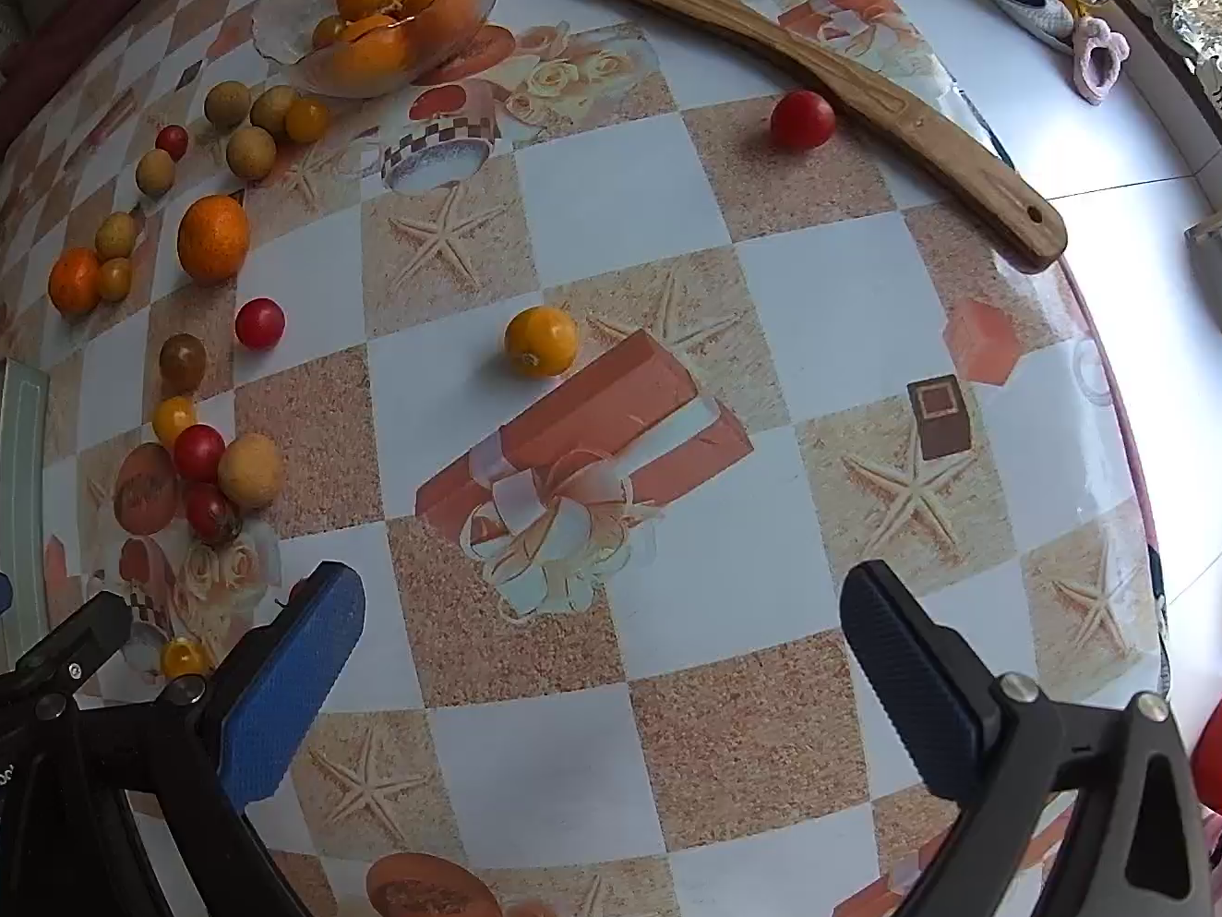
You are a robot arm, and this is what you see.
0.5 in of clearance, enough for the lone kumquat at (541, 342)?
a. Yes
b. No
b
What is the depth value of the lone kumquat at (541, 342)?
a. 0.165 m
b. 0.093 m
a
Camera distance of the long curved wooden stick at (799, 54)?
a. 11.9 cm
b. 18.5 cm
b
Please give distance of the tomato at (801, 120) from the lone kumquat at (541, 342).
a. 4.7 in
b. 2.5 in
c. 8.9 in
a
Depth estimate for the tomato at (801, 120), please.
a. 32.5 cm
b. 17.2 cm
b
